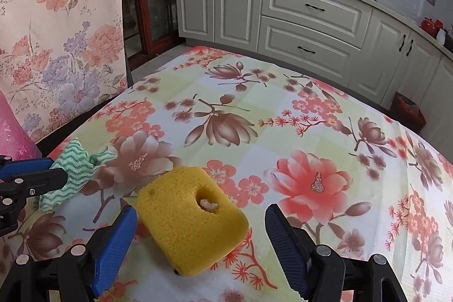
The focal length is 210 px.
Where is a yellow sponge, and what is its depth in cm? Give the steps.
Pixel: (191, 225)
Opposite edges: (155, 242), (224, 192)
Size in pixels = sqrt((224 - 155)**2 + (242 - 192)**2) = 85 px
Physical size ~ 5.2 cm
Distance from the camera = focal length * physical size / size in pixels = 210 * 5.2 / 85 = 12.8 cm
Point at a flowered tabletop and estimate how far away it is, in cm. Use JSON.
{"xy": [319, 142], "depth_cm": 19.4}
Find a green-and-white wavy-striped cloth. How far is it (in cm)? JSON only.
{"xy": [74, 174], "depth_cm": 15.5}
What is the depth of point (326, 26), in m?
0.977
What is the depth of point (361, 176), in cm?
16.4
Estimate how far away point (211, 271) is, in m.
0.126
